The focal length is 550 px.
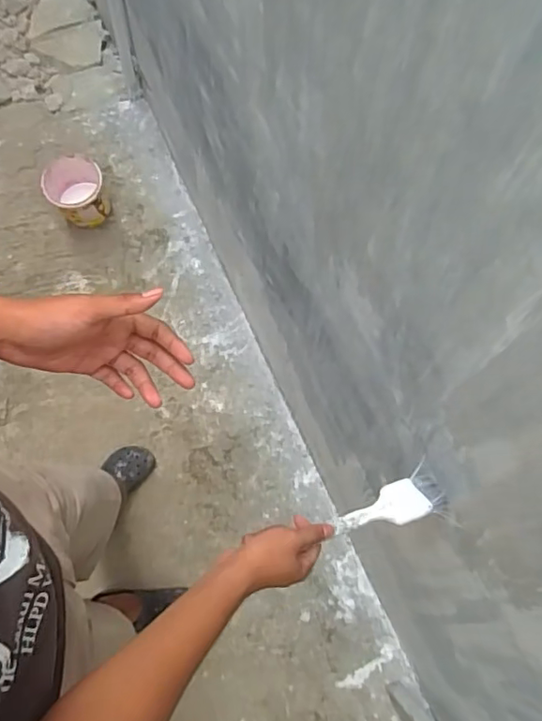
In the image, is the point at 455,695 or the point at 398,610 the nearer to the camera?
the point at 455,695

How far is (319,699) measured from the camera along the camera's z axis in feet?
4.118

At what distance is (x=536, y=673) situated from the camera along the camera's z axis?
27.22 inches

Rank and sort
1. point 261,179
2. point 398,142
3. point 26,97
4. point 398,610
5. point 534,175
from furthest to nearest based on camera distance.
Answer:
point 26,97 → point 398,610 → point 261,179 → point 398,142 → point 534,175

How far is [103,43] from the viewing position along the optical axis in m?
1.890

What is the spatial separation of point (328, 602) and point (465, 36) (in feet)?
4.059

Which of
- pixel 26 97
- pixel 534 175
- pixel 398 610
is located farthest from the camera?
pixel 26 97

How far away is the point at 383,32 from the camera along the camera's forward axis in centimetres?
50.6

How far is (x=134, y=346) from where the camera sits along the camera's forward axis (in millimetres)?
520

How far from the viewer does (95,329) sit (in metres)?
0.464

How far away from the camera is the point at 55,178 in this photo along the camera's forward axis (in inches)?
60.76

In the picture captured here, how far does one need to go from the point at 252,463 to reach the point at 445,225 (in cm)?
103.9

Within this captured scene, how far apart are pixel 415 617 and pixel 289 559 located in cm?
65.4

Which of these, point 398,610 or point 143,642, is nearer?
point 143,642

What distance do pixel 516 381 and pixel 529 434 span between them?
0.057 meters

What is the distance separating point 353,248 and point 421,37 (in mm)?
297

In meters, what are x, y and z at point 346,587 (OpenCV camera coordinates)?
(0.183, 0.552, 1.343)

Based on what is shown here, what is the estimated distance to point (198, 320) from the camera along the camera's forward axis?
158.8 cm

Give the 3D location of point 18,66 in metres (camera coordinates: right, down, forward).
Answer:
(-0.855, -0.995, 1.873)

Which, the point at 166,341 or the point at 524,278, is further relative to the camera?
the point at 166,341

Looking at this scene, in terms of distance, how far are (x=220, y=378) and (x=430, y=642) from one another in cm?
80.7

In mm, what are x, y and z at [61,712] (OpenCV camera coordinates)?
(-157, 265, 416)

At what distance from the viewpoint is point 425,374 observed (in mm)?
674
